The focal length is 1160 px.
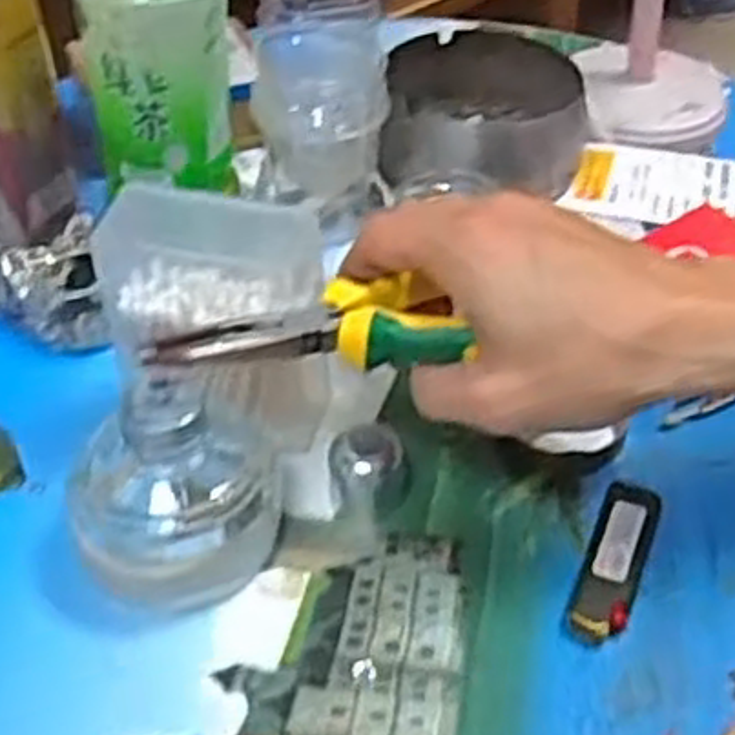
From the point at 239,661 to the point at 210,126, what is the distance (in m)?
0.242

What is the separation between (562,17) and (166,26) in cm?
76.7

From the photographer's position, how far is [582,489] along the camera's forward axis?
47.8cm

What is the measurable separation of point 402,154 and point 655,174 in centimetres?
14.8

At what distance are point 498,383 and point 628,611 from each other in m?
0.102

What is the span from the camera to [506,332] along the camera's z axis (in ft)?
1.303

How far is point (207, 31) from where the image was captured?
1.664ft

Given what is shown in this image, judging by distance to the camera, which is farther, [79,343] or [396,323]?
[79,343]

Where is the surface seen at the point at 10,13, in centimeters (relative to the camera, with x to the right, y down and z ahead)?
(-15.8, -15.7, 51.5)

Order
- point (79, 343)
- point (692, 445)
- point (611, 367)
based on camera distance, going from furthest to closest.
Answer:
point (79, 343)
point (692, 445)
point (611, 367)

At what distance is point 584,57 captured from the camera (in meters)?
0.705

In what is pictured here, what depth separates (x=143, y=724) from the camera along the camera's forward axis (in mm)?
415

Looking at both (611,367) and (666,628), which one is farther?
(666,628)

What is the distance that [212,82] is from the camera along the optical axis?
52.8 centimetres

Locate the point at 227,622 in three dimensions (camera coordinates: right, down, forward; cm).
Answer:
(-4.8, 8.8, 44.2)

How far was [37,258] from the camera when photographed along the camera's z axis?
1.795 ft

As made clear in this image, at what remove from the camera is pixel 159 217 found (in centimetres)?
44.8

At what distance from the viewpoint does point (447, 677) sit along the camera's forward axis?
0.424 m

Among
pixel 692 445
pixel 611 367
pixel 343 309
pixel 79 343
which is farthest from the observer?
pixel 79 343

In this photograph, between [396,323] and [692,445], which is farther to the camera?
[692,445]

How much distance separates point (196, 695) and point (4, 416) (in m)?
0.161

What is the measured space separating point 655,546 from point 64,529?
0.225 m

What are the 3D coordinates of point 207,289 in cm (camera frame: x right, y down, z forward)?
(-6.1, -3.1, 45.7)
